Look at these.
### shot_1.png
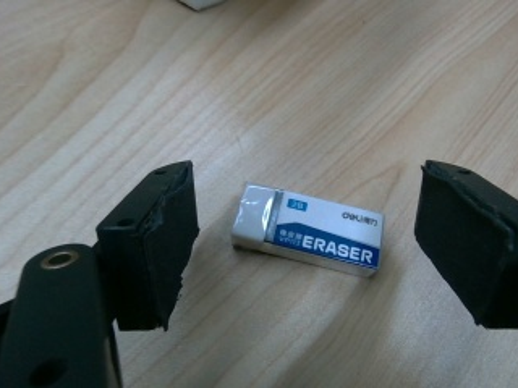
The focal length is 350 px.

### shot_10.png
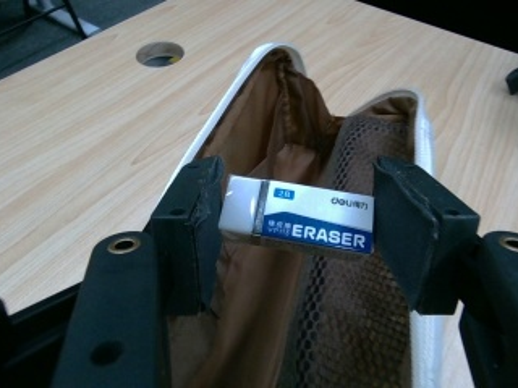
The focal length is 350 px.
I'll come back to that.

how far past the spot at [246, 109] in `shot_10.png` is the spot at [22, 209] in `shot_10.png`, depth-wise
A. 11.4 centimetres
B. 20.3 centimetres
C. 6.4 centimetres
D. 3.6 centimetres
C
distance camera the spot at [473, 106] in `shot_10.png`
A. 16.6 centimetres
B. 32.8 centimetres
B
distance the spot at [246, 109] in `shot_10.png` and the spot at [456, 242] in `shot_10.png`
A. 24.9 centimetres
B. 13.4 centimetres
B
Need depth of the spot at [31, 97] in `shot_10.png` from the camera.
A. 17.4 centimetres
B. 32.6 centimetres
B
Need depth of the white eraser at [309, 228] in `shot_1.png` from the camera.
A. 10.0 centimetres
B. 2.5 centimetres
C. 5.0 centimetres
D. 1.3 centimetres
A
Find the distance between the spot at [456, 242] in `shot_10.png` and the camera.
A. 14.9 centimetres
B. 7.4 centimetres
B
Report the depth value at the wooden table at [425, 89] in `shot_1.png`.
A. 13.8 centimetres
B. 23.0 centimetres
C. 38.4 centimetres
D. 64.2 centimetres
A
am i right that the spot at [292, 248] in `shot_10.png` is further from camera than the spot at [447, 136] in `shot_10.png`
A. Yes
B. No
B
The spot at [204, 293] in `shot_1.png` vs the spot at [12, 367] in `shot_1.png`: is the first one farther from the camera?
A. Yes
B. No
A
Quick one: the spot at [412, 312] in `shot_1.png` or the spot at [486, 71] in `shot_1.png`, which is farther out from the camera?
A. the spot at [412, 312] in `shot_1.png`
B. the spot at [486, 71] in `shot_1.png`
B
